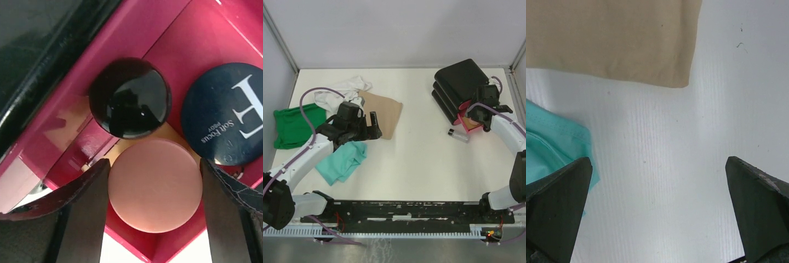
To be in line with the pink drawer at x=213, y=34, the fingertips should slide 3.8 cm to the right.
Projected onto the approach axis, the distance from the fingertips to the pink drawer at x=213, y=34 comes to 6.9 cm.
Measured from the fingertips, the jar at x=129, y=105 is 7.6 cm away.
The distance from the fingertips to the salmon-pink puff at x=155, y=194 is 2.3 cm.
